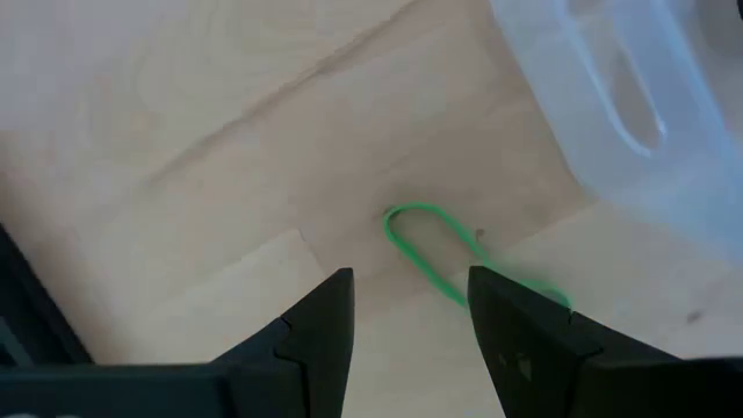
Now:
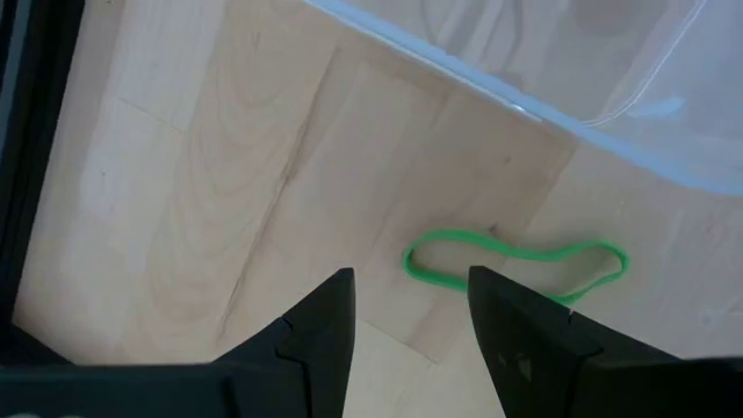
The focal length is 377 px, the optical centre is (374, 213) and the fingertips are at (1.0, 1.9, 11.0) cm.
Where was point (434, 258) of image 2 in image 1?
[412, 228]
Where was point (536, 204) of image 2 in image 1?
[527, 233]
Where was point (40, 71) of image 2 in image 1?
out of view
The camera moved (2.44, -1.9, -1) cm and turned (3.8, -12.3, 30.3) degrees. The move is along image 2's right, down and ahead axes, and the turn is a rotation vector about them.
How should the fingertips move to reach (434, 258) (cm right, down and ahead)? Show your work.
Match in image 1: (412, 228)
Lens distortion: small
With the camera's turn undone = (412, 228) rotated by (-3.8, 12.3, -30.3) degrees = (503, 209)
Shift in x = 503 - 434 = 69 px
Pixels from centre = 503 - 374 = 129 px
Depth = (focal length * move right - pixels from centre * move ahead) / shift = (377 * 2.44 - 129 * (-1)) / 69 = (919.88 - (-129)) / 69 = 1048.88 / 69 = 15.2 cm
Right of the camera = (x - centre x) * depth / focal length = (434 - 374) * 15.2 / 377 = 2.4 cm
Down from the camera = (y - centre y) * depth / focal length = (258 - 213) * 15.2 / 377 = 1.8 cm
Offset = (right, down, depth) - fingertips = (2.4, 1.8, 15.2) - (1.0, 1.9, 11.0) = (1.4, -0.1, 4.2) cm
Would the fingertips close on that exact spot? no
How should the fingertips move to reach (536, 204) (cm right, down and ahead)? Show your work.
Match in image 1: (527, 233)
Lens distortion: small
With the camera's turn undone = (527, 233) rotated by (-3.8, 12.3, -30.3) degrees = (622, 149)
Shift in x = 622 - 536 = 86 px
Pixels from centre = 622 - 374 = 248 px
Depth = (focal length * move right - pixels from centre * move ahead) / shift = (377 * 2.44 - 248 * (-1)) / 86 = (919.88 - (-248)) / 86 = 1167.88 / 86 = 13.6 cm
Right of the camera = (x - centre x) * depth / focal length = (536 - 374) * 13.6 / 377 = 5.8 cm
Down from the camera = (y - centre y) * depth / focal length = (204 - 213) * 13.6 / 377 = -0.3 cm
Offset = (right, down, depth) - fingertips = (5.8, -0.3, 13.6) - (1.0, 1.9, 11.0) = (4.8, -2.2, 2.6) cm
Would the fingertips close on that exact spot? no
